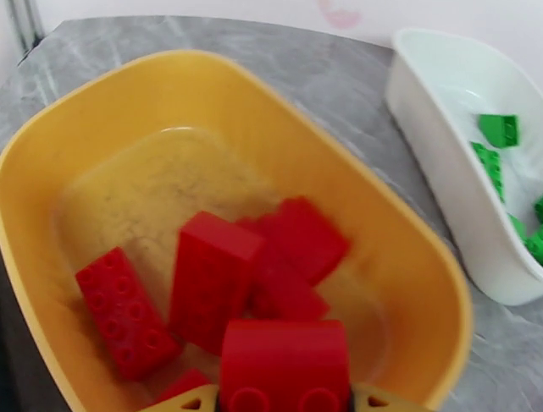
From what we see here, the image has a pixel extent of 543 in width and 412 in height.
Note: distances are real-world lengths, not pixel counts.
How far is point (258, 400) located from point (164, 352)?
0.103 metres

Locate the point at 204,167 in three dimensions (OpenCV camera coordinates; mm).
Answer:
(-45, -26, 235)

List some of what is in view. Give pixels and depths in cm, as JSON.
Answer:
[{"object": "yellow dish", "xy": [127, 86], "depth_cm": 20.5}, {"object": "white dish", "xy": [432, 129], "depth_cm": 21.9}, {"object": "red brick", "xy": [285, 365], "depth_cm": 6.9}]

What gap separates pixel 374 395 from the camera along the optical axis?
70mm

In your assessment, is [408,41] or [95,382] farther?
[408,41]

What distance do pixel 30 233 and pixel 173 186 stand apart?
0.098 meters

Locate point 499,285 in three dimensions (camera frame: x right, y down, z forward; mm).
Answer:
(139, 47, 179)

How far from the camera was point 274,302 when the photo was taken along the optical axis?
15.8 cm

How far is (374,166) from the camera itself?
0.836ft

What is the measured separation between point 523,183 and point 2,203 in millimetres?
392

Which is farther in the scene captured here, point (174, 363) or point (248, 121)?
point (248, 121)

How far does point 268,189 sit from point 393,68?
145 millimetres

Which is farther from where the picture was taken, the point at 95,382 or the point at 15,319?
the point at 15,319

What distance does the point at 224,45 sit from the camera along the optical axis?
325 millimetres

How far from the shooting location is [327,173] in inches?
7.24

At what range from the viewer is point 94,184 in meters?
0.219

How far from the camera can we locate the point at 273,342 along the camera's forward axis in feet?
0.237

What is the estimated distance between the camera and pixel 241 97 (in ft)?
0.686
